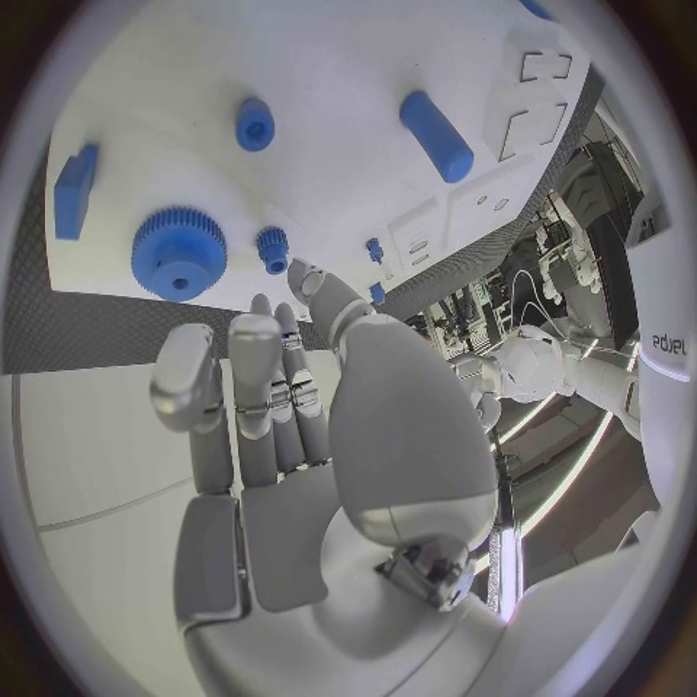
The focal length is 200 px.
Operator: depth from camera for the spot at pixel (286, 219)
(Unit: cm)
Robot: 12.3 centimeters
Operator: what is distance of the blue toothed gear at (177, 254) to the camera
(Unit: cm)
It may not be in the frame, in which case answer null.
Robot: 8.1 centimeters
